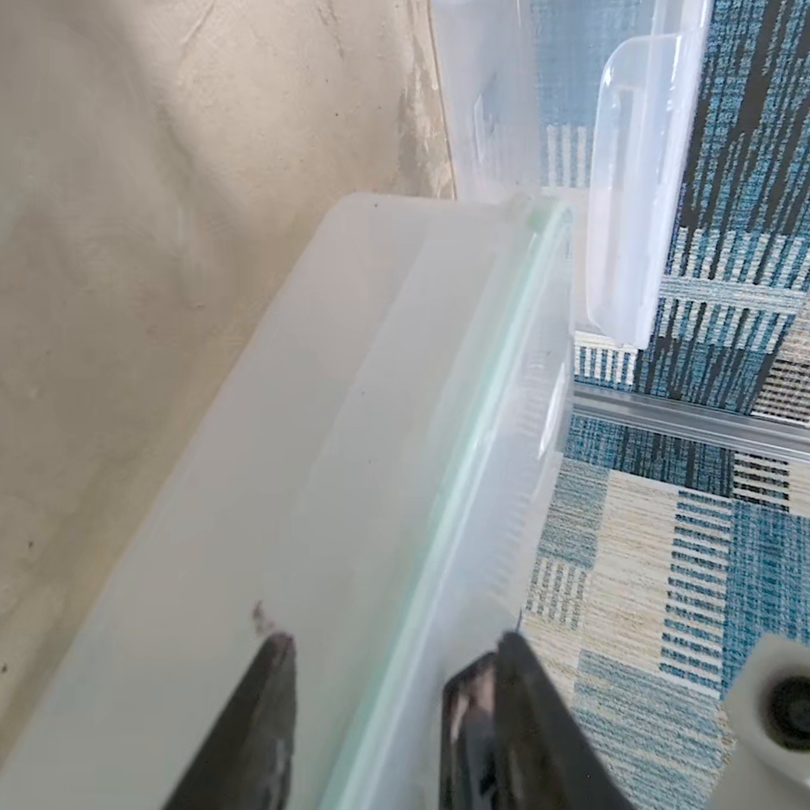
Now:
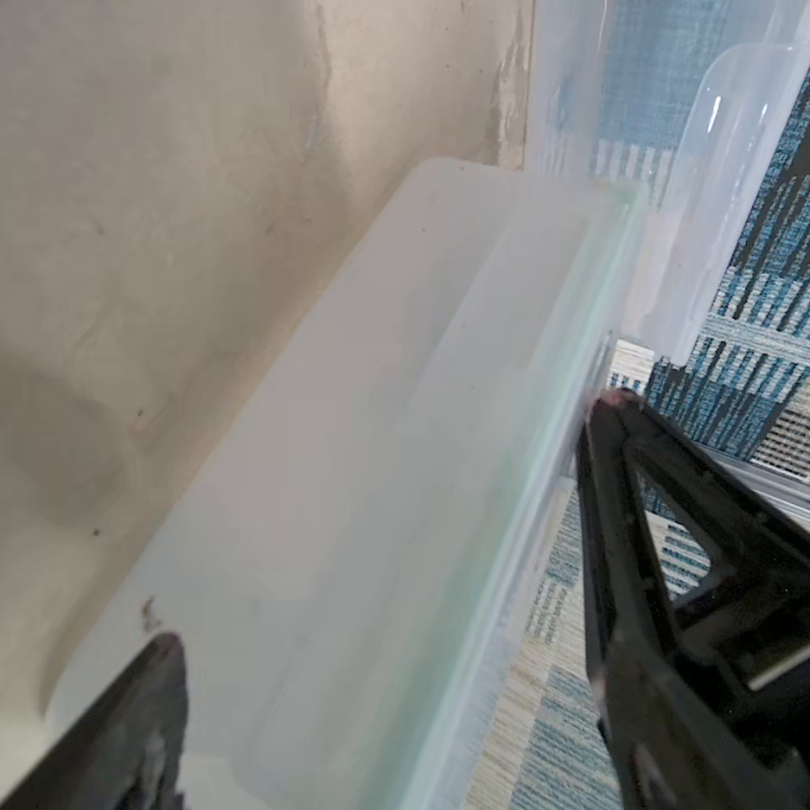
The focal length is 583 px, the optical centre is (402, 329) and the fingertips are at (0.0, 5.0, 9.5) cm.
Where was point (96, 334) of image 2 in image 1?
out of view
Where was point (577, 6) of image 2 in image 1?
[482, 12]
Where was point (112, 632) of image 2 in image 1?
[37, 760]
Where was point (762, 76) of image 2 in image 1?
[658, 66]
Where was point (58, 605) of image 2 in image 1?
out of view
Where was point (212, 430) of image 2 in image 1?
[123, 535]
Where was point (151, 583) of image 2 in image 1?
[72, 704]
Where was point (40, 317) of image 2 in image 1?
out of view
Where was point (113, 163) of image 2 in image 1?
out of view
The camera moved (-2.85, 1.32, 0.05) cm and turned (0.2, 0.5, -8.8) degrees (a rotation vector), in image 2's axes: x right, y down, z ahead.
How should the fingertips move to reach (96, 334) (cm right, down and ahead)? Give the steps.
Match in image 1: out of view, so can't triangulate
Depth by eye ~ 9.9 cm
Right of the camera = (x - centre x) * depth / focal length = (96 - 402) * 9.9 / 583 = -5.2 cm
Down from the camera = (y - centre y) * depth / focal length = (334 - 329) * 9.9 / 583 = 0.1 cm
Offset = (right, down, depth) - fingertips = (-5.2, 0.1, 9.9) - (0.0, 5.0, 9.5) = (-5.2, -4.9, 0.4) cm
If I closed now, would that point be between the fingertips? no
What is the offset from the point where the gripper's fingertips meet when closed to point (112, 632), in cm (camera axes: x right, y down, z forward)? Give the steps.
Match in image 1: (37, 760)
Lens distortion: small
Corrected for the turn = (37, 760) rotated by (-0.2, -0.5, 8.8) degrees = (-33, 704)
Parallax in x = -33 - 112 = -145 px
Pixels from centre = -33 - 402 = -435 px
Depth = (focal length * move right - pixels from centre * move ahead) / parallax = (583 * (-2.85) - (-435) * 0.05) / (-145) = (-1661.55 - (-21.75)) / (-145) = -1639.8 / (-145) = 11.3 cm
Right of the camera ~ -5.6 cm
Down from the camera ~ 5.5 cm
Offset = (right, down, depth) - fingertips = (-5.6, 5.5, 11.3) - (0.0, 5.0, 9.5) = (-5.6, 0.5, 1.8) cm
If I closed now, would that point be between the fingertips? no
